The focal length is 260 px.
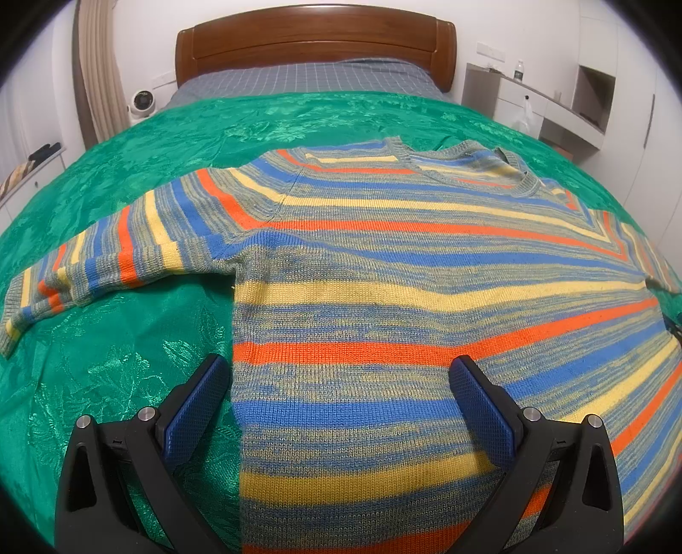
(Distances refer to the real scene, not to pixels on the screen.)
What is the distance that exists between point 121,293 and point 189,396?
8.8 centimetres

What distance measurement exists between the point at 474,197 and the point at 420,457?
0.186m

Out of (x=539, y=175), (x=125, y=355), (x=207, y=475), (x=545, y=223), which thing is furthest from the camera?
(x=539, y=175)

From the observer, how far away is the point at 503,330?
10.5cm

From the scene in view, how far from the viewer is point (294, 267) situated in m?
0.115

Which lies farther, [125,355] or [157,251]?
[157,251]

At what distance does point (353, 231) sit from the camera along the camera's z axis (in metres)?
0.144

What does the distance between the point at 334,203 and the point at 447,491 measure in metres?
0.164

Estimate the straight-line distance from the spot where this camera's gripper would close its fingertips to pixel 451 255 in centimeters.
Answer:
8.0

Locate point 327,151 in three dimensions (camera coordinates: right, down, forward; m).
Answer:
(-0.010, -0.123, 0.227)

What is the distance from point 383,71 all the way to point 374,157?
4.312 ft

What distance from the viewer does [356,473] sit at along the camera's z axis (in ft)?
0.218

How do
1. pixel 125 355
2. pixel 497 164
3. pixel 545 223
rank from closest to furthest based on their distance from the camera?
pixel 125 355, pixel 545 223, pixel 497 164

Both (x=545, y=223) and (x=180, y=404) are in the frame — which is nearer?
(x=180, y=404)

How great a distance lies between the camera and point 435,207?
0.166 metres

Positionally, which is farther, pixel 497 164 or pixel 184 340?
pixel 497 164

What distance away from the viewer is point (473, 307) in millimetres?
113

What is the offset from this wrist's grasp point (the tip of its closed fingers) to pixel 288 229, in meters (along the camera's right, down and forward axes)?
(-0.027, -0.063, 0.010)

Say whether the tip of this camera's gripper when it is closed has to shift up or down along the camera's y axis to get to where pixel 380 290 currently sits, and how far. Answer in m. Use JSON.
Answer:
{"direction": "up", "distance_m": 0.031}

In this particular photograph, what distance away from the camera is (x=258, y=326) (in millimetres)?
100

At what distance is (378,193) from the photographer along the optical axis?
0.174 metres

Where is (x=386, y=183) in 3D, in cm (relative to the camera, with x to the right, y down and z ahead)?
(3.7, -7.4, 18.6)

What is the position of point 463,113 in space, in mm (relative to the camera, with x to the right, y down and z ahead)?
(349, -469, 558)

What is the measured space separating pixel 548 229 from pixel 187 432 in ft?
0.856

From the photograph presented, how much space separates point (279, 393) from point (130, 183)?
0.292 metres

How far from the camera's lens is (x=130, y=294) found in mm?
110

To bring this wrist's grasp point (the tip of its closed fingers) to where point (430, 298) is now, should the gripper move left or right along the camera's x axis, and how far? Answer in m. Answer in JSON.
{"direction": "right", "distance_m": 0.043}
